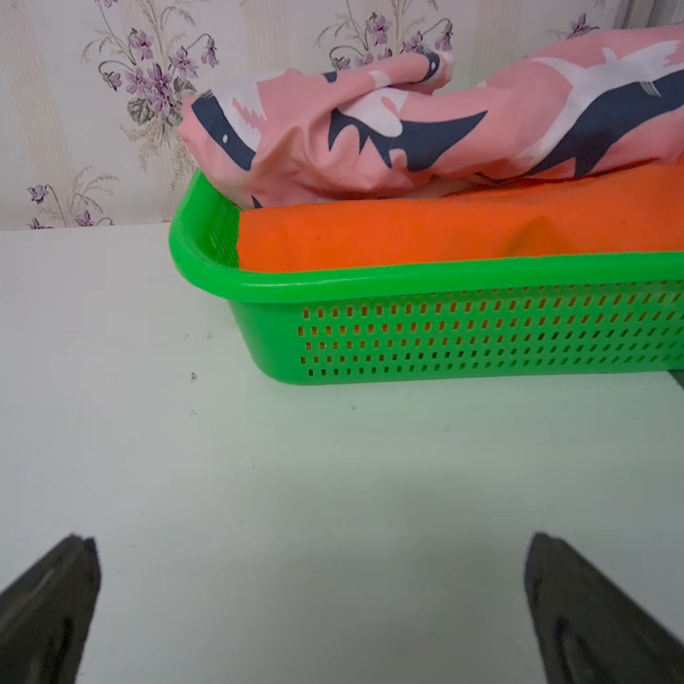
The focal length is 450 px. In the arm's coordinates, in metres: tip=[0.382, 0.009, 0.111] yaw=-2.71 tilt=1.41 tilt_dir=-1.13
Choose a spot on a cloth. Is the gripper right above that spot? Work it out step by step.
Cloth: pixel (601, 104)
Spot straight below the gripper: below the image
Offset right in the image ~ 0.174 m
Offset up in the image ~ 0.228 m
Image right, in the arm's axes = (cos(yaw), sin(yaw)) = (cos(-2.71), sin(-2.71)) = (-0.908, -0.418)
Image up, in the arm's axes = (-sin(yaw), cos(yaw)) = (0.418, -0.908)
Move = offset right * image right + offset up * image up = 0.174 * (-0.908, -0.418) + 0.228 * (0.418, -0.908) = (-0.063, -0.280) m
New position = tip + move = (0.382, 0.009) + (-0.063, -0.280) = (0.319, -0.271) m
Distance to move = sqrt((-0.063)**2 + (-0.280)**2) = 0.287 m
Lined up (within 0.02 m)? 0.287 >= 0.02, so no
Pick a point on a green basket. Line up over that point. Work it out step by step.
Green basket: pixel (676, 308)
Spot straight below the gripper: below the image
Offset right in the image ~ 0.186 m
Offset up in the image ~ 0.136 m
Image right, in the arm's axes = (cos(yaw), sin(yaw)) = (cos(-2.71), sin(-2.71)) = (-0.908, -0.418)
Image up, in the arm's axes = (-sin(yaw), cos(yaw)) = (0.418, -0.908)
Move = offset right * image right + offset up * image up = 0.186 * (-0.908, -0.418) + 0.136 * (0.418, -0.908) = (-0.112, -0.201) m
New position = tip + move = (0.382, 0.009) + (-0.112, -0.201) = (0.270, -0.192) m
Distance to move = sqrt((-0.112)**2 + (-0.201)**2) = 0.230 m
Already lined up (within 0.02 m)? 0.230 >= 0.02, so no
